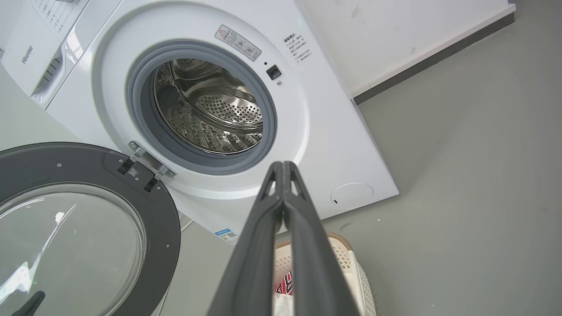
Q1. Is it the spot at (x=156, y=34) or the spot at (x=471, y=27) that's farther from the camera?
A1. the spot at (x=471, y=27)

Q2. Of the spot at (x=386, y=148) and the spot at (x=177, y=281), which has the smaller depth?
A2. the spot at (x=386, y=148)

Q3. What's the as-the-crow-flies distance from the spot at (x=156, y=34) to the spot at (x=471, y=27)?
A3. approximately 1104 millimeters

